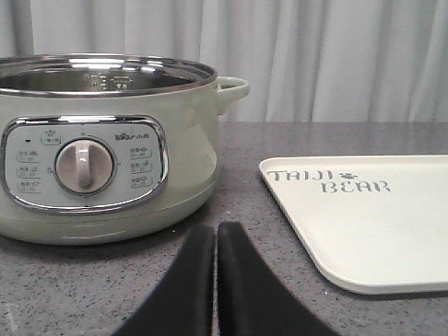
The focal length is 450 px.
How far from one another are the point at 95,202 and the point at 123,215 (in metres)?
0.026

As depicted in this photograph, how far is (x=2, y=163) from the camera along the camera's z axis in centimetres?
32.9

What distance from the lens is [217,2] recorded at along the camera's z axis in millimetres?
720

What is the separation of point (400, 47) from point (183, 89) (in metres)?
0.581

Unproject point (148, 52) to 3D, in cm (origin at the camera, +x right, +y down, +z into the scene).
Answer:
(-12.6, -19.2, 74.4)

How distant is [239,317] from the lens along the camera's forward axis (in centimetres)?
7.7

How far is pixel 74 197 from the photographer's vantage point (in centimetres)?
33.2

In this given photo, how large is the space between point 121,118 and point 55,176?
0.062m

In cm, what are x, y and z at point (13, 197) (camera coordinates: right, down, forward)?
(-15.4, 2.2, 33.3)

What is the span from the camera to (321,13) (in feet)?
2.519

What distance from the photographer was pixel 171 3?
73.9 cm

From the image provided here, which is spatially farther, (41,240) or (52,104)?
(41,240)

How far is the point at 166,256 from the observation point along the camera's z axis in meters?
0.377

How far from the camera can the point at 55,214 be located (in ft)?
1.110

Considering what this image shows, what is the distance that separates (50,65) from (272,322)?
0.486 m

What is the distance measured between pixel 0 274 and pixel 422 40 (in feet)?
2.464

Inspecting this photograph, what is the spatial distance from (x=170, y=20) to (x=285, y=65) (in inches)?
8.23

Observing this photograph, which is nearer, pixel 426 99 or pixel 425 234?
pixel 425 234

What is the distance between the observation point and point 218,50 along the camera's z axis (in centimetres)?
75.5

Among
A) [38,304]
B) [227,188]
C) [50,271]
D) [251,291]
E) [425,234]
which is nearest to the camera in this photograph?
[251,291]

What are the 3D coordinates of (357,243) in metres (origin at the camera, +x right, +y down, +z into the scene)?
(0.114, 0.065, 0.401)

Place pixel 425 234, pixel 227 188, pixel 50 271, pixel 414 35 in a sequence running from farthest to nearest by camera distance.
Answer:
pixel 414 35 → pixel 227 188 → pixel 425 234 → pixel 50 271

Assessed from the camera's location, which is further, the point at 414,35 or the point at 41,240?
the point at 414,35
